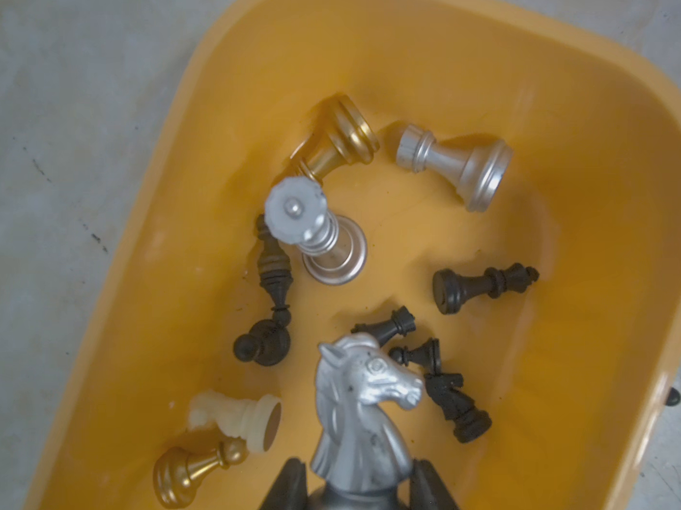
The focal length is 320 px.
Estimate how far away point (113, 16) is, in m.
0.179
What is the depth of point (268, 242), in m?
0.153
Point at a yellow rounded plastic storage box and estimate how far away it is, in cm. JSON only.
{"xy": [606, 206], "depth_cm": 11.7}
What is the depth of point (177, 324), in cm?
13.6
